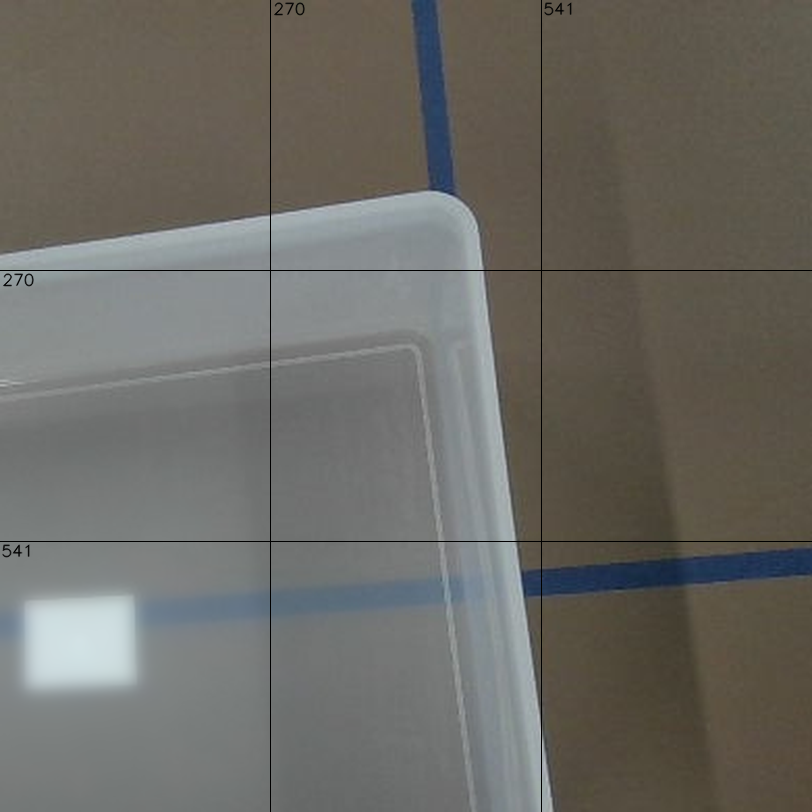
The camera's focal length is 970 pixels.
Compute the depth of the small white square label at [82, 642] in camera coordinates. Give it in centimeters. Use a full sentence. The range from the camera to the small white square label at [82, 642] is 38 cm.
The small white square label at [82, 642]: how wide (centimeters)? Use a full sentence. Side to side, the width of the small white square label at [82, 642] is about 5 cm.
